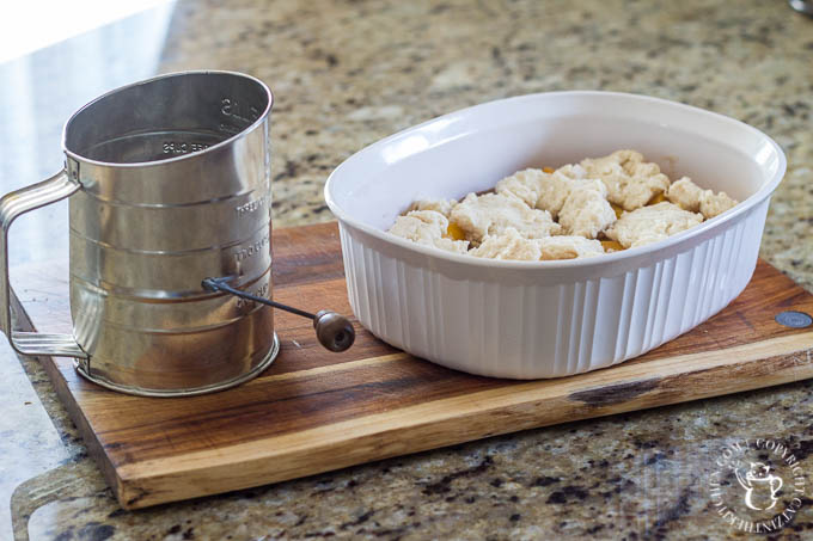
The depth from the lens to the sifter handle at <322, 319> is 77 centimetres.
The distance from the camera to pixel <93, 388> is 79 centimetres.
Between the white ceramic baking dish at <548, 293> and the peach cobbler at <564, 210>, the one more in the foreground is the white ceramic baking dish.
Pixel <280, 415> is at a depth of 78 centimetres.
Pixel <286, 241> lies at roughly 96 centimetres from the camera.
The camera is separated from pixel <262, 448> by 75 centimetres.
